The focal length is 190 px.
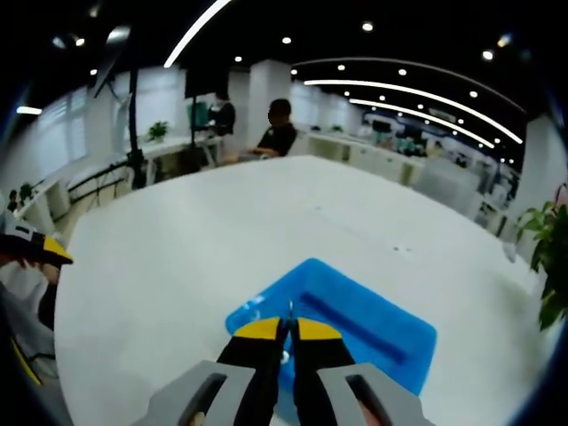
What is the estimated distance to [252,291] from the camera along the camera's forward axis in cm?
22.4

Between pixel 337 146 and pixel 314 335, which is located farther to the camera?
pixel 337 146

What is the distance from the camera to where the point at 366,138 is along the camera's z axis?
3919mm

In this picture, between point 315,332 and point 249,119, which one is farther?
point 249,119

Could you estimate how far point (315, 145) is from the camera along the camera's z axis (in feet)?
9.427

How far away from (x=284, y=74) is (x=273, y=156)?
2.484 meters

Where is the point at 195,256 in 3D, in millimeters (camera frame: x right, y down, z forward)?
(-142, 47, 267)

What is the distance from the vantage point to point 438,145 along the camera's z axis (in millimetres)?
3085

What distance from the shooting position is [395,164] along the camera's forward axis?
1863 millimetres

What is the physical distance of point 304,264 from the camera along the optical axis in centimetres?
20.0

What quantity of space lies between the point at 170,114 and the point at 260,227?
13.135 feet

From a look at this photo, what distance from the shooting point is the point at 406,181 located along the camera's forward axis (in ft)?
7.066

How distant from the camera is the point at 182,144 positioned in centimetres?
164.2

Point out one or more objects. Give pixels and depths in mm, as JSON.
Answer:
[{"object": "blue container", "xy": [364, 329], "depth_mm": 174}]

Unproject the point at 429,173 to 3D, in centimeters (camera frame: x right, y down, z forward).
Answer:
(95.5, -35.2, 96.3)

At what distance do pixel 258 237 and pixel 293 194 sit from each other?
8.45 inches

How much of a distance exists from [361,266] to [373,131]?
181.81 inches

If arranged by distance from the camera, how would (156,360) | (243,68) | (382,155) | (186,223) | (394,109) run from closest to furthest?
(156,360) < (186,223) < (382,155) < (243,68) < (394,109)
